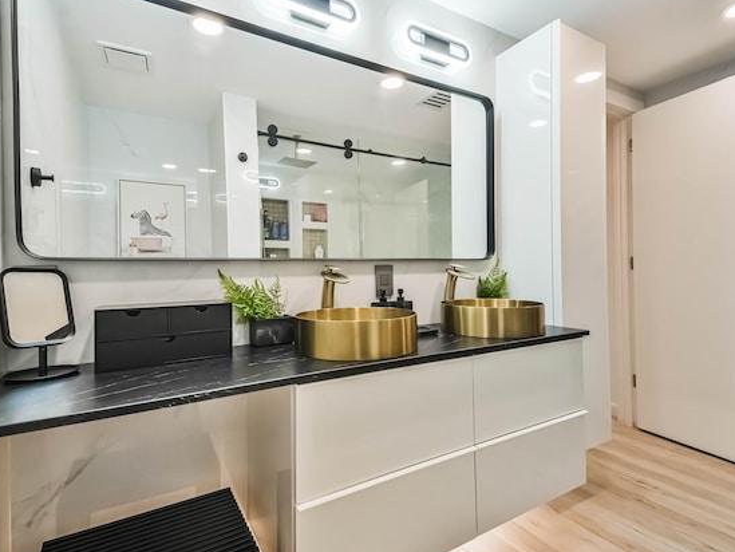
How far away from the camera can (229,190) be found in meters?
1.27

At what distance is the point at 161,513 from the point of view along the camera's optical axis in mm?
1072

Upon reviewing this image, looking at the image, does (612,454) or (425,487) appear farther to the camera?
(612,454)

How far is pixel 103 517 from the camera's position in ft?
3.61

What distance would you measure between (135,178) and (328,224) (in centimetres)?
63

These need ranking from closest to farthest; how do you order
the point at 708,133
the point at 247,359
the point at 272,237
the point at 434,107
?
the point at 247,359 → the point at 272,237 → the point at 434,107 → the point at 708,133

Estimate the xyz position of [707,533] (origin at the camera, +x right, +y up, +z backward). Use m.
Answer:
(1.33, -1.01, -1.55)

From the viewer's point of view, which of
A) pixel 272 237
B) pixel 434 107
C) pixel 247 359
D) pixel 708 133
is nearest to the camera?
pixel 247 359

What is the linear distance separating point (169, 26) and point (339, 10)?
2.10ft

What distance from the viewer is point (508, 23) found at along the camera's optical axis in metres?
1.90

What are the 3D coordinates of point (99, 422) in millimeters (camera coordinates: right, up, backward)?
(-767, -419, -1123)

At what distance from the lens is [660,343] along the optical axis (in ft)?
8.02

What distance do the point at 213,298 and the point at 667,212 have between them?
260 cm

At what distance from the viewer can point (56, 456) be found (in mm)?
1054

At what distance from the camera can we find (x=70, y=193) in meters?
1.07

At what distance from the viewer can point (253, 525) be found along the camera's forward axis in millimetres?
1251

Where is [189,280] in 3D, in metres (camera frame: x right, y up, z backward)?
(-0.56, -0.01, -1.23)

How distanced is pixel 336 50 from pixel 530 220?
3.72ft

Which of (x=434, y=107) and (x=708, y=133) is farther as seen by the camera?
(x=708, y=133)

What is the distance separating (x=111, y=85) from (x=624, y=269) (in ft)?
9.57

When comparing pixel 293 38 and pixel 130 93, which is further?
pixel 293 38

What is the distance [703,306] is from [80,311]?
2.94 metres

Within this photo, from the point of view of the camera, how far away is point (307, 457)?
93 centimetres
